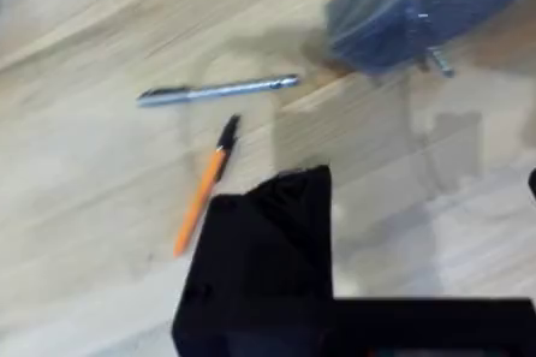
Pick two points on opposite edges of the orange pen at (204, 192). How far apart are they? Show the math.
Physical span ~ 14.3 cm
Edges: (177, 255), (238, 115)
Apparent span = sqrt((238 - 177)**2 + (255 - 115)**2) = 153 px
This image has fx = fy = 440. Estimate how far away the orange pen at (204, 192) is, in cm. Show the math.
Depth = focal length * physical span / apparent span = 440 * 14.3 / 153 = 41.1 cm
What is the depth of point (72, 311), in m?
0.420
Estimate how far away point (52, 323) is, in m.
0.421
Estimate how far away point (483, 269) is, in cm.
42.9
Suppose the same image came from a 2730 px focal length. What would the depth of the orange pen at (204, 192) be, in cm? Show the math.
Depth = focal length * physical span / apparent span = 2730 * 14.3 / 153 = 255.2 cm
